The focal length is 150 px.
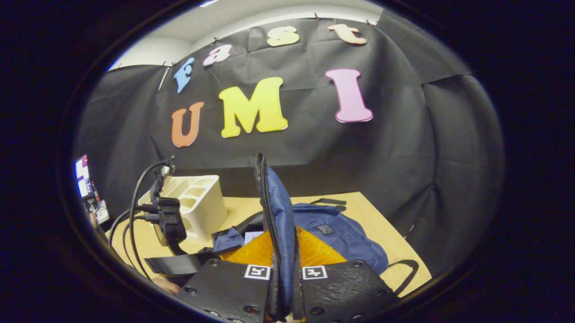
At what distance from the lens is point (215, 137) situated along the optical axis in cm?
69.7

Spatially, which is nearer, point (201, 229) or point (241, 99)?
point (201, 229)

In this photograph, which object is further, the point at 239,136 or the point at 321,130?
the point at 239,136

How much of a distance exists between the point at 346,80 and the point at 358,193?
1.880 ft

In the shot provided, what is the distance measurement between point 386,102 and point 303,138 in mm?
420

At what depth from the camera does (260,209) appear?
1.929ft

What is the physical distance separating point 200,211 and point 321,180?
0.496 metres

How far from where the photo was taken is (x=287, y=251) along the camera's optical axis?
0.300 ft

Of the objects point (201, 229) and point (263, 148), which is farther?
point (263, 148)

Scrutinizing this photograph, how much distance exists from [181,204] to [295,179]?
0.472 meters

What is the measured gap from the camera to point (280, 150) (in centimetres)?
62.6

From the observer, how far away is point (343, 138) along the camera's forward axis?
547mm

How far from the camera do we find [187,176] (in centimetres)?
77.2

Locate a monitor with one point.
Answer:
(83, 175)

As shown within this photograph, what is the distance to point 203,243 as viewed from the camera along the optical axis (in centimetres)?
34.8

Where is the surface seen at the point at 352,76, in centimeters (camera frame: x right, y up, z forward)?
(28.8, 47.4, 44.4)

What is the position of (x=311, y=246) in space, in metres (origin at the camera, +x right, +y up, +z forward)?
(0.020, -0.062, 0.099)

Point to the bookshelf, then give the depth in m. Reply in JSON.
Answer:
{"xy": [197, 204], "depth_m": 0.336}

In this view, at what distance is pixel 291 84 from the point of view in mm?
548
